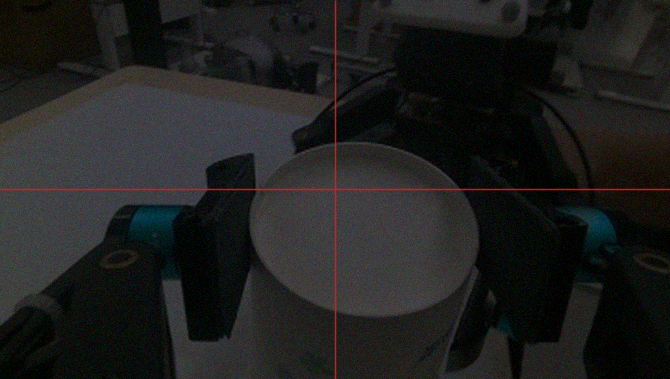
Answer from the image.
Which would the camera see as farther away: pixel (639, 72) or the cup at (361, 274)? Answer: Given pixel (639, 72) and the cup at (361, 274), the farther one from the lens is pixel (639, 72).
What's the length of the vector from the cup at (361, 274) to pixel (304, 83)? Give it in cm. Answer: From the cup at (361, 274) to pixel (304, 83) it is 199.5 cm.
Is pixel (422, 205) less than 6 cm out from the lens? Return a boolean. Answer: false
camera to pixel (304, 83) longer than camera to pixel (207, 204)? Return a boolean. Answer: true
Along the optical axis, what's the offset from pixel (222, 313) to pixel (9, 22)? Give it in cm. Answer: Relative to the camera, pixel (9, 22) is deeper than pixel (222, 313) by 191.7 cm.
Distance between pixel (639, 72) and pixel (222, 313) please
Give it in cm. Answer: distance from pixel (639, 72) to pixel (222, 313) is roughly 386.5 cm
